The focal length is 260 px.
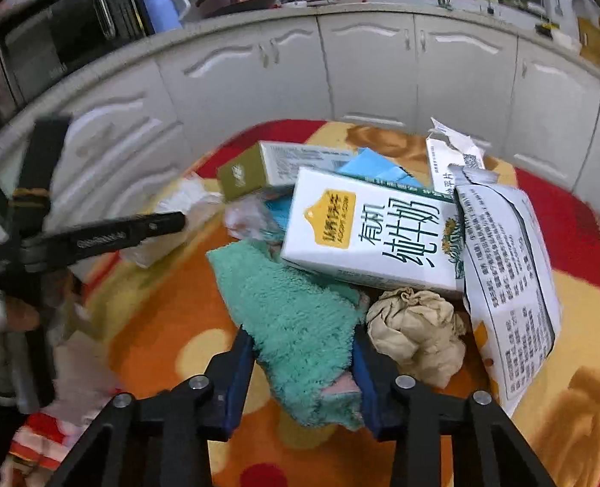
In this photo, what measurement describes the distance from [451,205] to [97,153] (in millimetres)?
630

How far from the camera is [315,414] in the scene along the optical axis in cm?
8.8

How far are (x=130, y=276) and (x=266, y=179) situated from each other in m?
0.172

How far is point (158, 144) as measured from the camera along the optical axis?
0.566 metres

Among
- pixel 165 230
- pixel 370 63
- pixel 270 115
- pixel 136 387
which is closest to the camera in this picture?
pixel 136 387

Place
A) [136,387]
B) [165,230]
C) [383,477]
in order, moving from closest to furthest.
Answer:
[383,477] < [136,387] < [165,230]

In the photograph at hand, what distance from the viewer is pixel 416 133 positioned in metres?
1.161

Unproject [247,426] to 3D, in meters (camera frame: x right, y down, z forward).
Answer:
(-0.028, 0.097, 0.115)

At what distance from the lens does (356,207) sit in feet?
0.333

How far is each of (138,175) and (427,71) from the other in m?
1.174

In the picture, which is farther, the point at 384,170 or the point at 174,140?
the point at 174,140

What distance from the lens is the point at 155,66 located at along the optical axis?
18.31 inches

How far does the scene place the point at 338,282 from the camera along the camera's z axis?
115 mm

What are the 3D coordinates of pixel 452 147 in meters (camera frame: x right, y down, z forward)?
(0.108, -0.070, 0.156)

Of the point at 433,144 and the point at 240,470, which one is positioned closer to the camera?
the point at 240,470

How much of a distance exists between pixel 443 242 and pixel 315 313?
6.1 cm

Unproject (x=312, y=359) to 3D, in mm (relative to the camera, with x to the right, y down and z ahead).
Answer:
(5, 45, 96)

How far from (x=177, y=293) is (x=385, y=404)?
173 mm

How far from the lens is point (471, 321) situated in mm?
93

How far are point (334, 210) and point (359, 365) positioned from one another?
0.060m

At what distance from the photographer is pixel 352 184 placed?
0.340 feet

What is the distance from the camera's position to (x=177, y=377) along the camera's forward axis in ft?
0.455

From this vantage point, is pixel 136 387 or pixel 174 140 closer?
pixel 136 387
